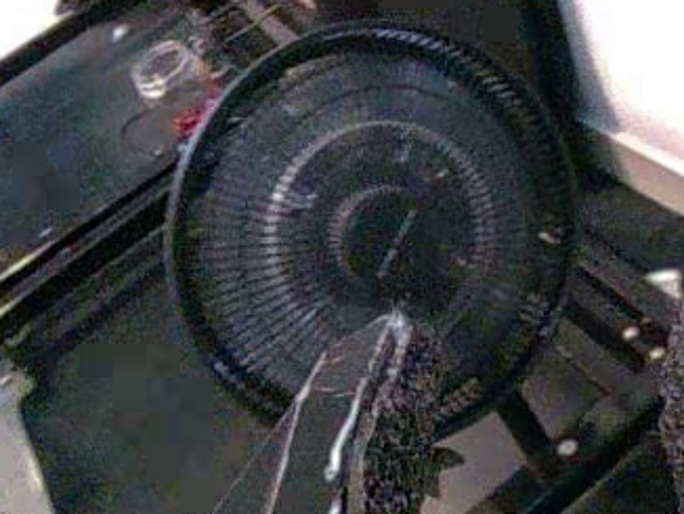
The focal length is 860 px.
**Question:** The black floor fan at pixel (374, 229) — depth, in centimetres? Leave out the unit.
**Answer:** 66.5

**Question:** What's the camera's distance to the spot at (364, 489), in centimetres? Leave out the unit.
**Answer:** 8.1

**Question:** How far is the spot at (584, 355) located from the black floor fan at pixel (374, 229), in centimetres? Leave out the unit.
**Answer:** 37.0

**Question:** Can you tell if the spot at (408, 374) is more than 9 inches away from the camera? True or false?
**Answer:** false

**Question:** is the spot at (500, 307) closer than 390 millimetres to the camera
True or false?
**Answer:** false

